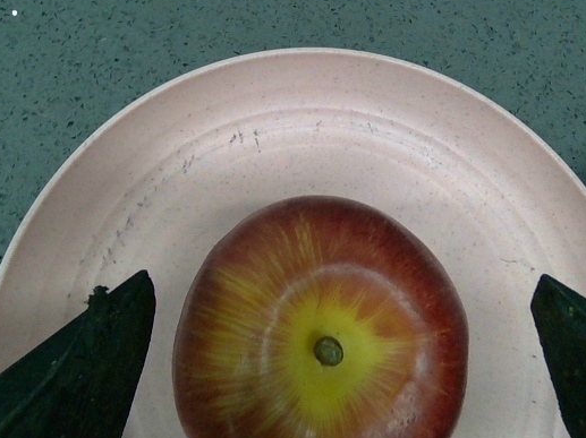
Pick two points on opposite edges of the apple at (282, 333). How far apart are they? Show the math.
Actual size: about 6.8 cm
Edges: (176, 333), (467, 333)
Size in the image = 467 - 176 = 291 px
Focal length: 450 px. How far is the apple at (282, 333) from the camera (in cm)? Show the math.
Distance = focal length * actual size / size in the image = 450 * 6.8 / 291 = 10.5 cm
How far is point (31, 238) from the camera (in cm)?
14.7
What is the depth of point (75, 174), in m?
0.155
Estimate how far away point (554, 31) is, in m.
0.238
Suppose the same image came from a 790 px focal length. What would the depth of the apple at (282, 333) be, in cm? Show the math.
Distance = focal length * actual size / size in the image = 790 * 6.8 / 291 = 18.5 cm
